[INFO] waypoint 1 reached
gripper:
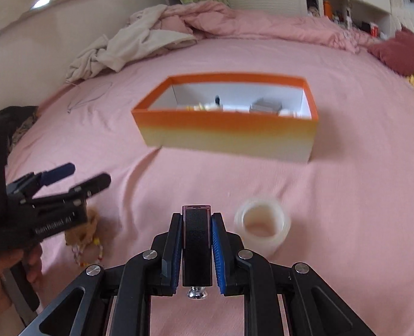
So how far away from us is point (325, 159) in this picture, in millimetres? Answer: 197
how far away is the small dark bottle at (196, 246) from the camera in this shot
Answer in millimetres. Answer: 96
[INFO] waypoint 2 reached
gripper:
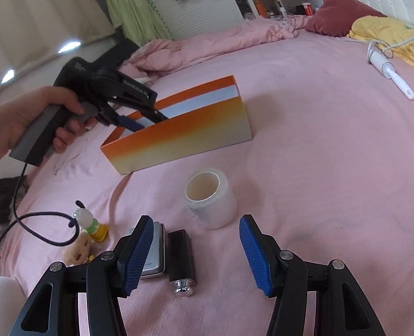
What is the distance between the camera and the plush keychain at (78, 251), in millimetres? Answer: 170
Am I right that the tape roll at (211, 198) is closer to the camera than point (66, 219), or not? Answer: yes
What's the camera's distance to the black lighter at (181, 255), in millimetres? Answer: 141
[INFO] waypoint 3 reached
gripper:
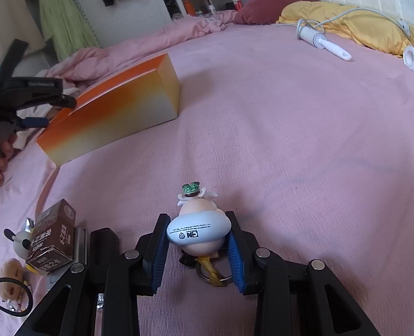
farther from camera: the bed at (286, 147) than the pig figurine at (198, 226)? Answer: yes
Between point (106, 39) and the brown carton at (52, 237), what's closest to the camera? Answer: brown carton at (52, 237)
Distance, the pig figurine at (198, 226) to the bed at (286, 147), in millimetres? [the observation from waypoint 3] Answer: 89
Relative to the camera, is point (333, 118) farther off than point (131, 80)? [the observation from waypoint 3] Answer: no
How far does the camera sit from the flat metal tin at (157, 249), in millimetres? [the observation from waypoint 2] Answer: 146
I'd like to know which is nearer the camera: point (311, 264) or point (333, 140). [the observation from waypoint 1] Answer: point (311, 264)
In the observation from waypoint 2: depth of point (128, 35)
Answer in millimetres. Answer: 1143
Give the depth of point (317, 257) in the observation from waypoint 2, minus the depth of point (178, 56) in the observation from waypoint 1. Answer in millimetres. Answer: -555
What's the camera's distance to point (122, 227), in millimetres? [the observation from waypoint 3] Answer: 122
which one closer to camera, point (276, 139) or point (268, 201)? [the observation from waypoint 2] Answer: point (268, 201)
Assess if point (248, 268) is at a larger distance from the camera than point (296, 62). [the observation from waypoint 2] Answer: no
